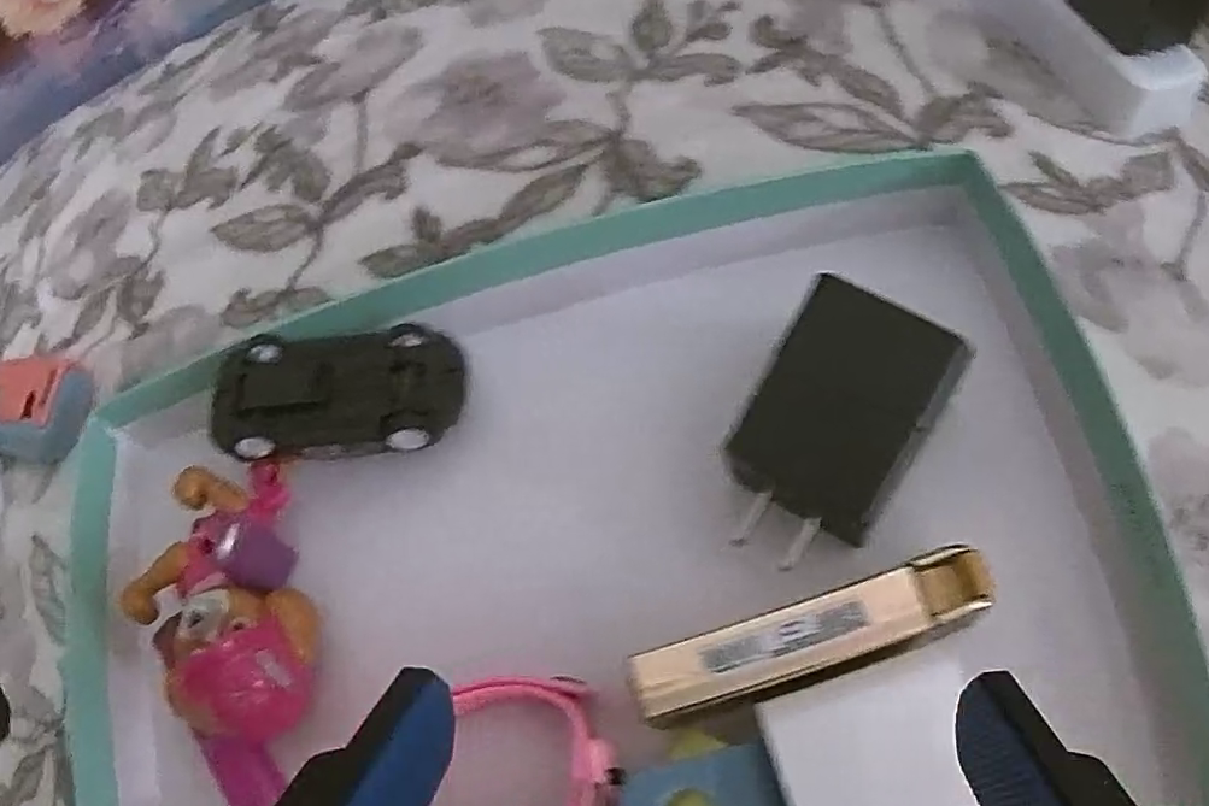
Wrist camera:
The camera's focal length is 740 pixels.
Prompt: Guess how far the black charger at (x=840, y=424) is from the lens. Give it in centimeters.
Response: 16.1

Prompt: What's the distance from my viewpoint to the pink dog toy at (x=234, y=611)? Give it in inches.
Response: 6.1

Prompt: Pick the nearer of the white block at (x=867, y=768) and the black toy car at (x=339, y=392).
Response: white block

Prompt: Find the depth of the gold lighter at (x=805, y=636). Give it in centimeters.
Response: 15.1

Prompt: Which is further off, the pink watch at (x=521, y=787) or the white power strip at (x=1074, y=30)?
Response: white power strip

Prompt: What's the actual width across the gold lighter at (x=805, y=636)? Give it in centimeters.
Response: 1.6

